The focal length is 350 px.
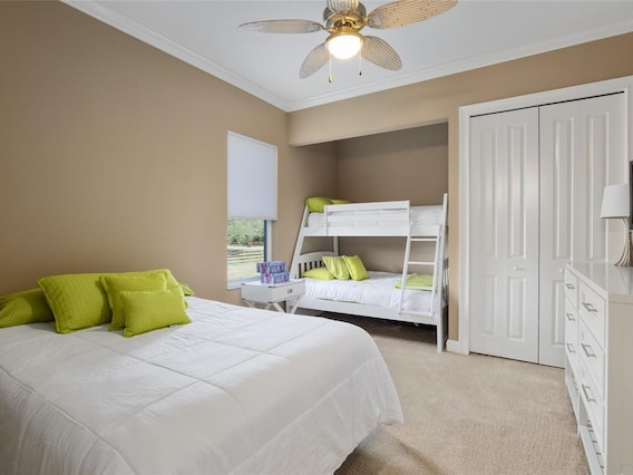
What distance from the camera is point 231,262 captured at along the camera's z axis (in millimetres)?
3829

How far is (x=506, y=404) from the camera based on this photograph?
96.9 inches

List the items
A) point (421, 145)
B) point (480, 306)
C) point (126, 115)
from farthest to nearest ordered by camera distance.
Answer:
point (421, 145) → point (480, 306) → point (126, 115)

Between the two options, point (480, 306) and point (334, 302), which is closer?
point (480, 306)

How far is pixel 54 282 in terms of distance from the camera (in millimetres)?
2058

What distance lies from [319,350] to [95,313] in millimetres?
1384

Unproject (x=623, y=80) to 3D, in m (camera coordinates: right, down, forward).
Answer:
(2.41, -1.23, 2.79)

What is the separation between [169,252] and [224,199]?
831 millimetres

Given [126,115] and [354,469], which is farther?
[126,115]

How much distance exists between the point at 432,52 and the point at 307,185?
226 centimetres

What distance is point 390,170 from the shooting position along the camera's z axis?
518cm

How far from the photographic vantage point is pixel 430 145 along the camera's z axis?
16.0ft

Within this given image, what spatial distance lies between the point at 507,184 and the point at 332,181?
2.73 m

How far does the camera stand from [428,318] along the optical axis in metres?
3.53

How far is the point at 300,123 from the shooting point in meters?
4.44

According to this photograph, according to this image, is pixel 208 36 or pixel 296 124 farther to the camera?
pixel 296 124

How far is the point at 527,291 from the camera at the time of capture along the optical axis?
10.5ft

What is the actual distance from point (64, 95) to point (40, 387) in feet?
6.71

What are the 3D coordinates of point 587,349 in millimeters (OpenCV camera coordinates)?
(1312, 542, 1717)

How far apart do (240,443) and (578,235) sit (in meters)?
3.16

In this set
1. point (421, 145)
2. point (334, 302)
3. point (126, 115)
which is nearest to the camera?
point (126, 115)

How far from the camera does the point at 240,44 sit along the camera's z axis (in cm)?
304

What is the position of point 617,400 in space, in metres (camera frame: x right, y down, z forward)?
(1.14, 0.62, 1.34)
